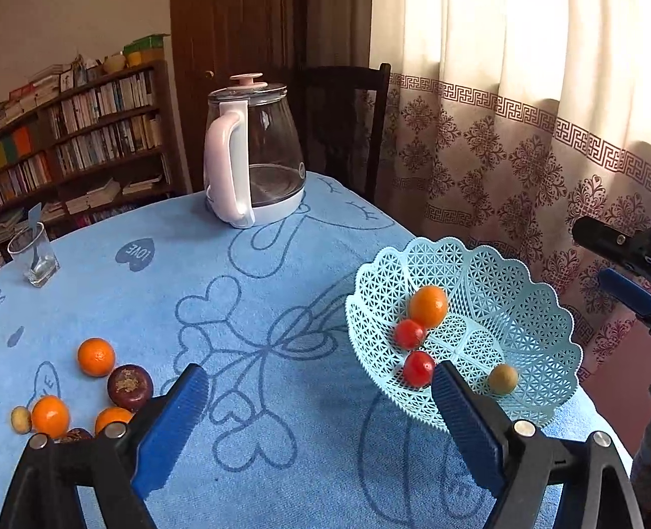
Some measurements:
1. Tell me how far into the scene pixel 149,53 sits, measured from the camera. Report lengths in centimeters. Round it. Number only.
118
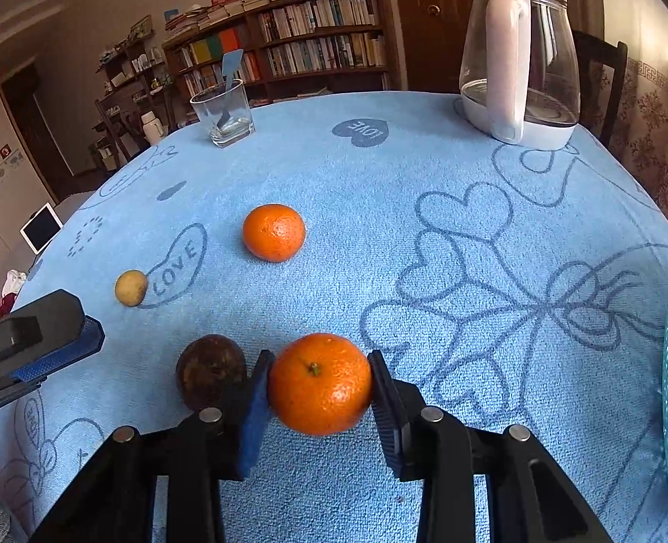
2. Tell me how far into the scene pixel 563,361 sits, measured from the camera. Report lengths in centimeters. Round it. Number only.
11
